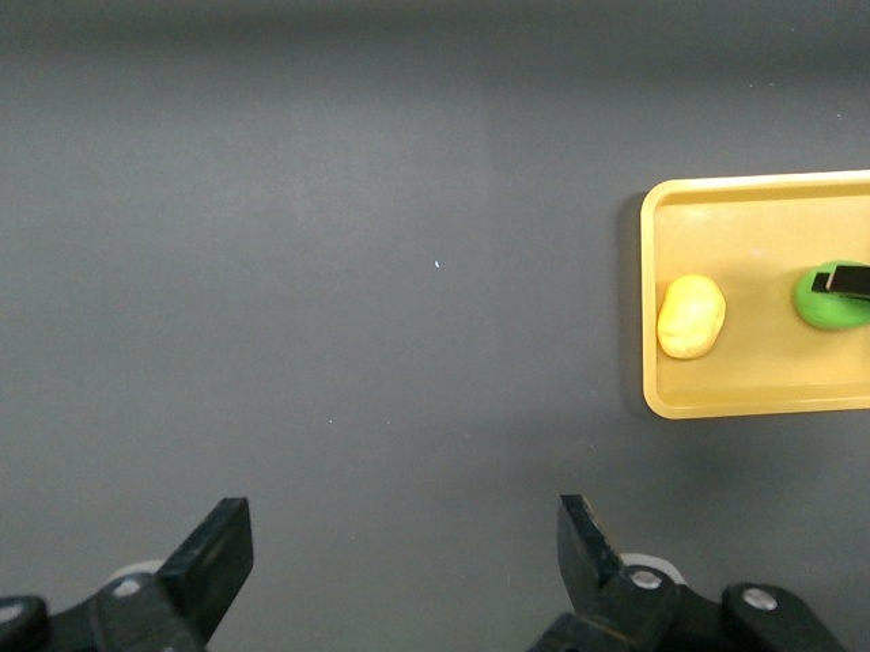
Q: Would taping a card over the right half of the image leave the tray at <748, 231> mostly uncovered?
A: no
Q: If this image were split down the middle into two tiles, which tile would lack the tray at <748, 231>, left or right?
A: left
